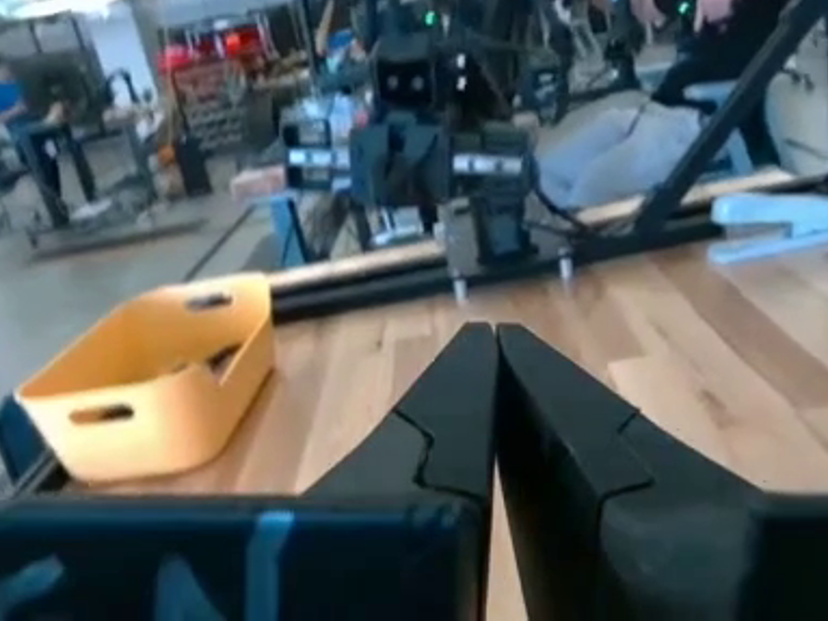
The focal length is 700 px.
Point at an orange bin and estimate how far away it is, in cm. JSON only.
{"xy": [139, 397], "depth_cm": 46.5}
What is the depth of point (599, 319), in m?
0.593
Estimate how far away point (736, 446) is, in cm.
40.2
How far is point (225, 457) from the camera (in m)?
0.506
